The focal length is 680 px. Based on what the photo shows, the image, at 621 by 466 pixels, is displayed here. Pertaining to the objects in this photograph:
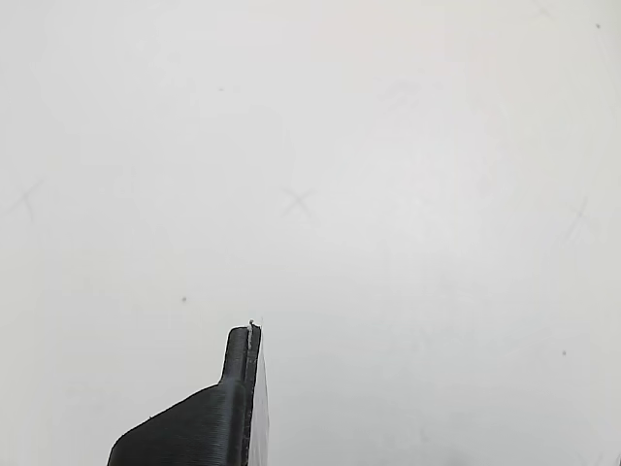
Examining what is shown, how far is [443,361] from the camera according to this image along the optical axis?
0.706 feet

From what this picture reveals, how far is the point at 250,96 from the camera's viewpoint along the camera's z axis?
0.826ft

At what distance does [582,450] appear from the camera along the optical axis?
0.204 metres

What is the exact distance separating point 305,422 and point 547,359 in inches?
3.36

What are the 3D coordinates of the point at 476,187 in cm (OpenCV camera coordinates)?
(5.4, -1.8, 24.0)

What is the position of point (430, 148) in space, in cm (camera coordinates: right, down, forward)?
(3.8, -3.3, 24.6)

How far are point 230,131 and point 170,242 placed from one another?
1.90 inches

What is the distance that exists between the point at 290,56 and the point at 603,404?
180mm

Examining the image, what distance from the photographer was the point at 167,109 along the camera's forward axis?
0.248 m

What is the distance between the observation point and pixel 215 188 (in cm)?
23.6

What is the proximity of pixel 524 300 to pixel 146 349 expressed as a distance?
13.0 centimetres

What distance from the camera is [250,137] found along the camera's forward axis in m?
0.245

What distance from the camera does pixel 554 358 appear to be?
0.217 metres

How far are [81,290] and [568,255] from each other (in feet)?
0.574

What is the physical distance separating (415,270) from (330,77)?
3.33 inches

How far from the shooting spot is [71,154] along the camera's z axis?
0.787 feet

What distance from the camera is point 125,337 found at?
0.702 feet

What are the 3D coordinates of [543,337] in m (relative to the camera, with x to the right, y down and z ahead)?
(0.075, 0.035, 0.220)
